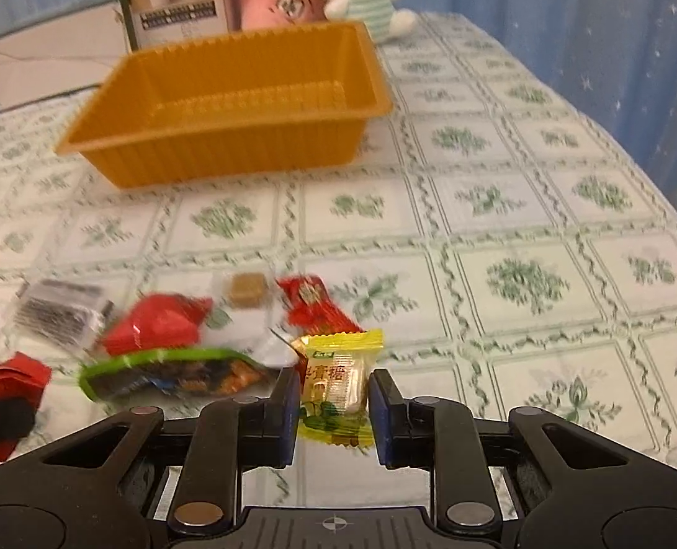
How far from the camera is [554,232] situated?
0.997 ft

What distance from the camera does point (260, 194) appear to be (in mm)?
352

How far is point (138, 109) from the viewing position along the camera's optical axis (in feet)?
1.453

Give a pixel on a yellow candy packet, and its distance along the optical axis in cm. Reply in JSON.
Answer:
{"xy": [338, 380], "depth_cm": 14.2}

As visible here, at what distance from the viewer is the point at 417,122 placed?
415 millimetres

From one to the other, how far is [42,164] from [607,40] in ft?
3.059

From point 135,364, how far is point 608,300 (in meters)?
0.274

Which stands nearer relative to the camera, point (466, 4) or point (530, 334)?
point (530, 334)

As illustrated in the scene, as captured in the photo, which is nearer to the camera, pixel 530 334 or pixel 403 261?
pixel 530 334

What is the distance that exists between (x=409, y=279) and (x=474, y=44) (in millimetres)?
455

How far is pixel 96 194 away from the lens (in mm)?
374

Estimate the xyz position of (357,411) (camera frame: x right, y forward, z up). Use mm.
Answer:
(6, 135, -41)

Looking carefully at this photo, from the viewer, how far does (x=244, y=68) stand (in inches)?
18.06

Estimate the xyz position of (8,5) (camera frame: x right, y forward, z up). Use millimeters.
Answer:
(-840, 808, 686)

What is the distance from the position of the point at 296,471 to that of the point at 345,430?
0.276 ft

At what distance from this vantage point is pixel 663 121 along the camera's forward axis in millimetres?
803

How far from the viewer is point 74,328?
247mm

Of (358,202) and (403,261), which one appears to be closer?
(403,261)
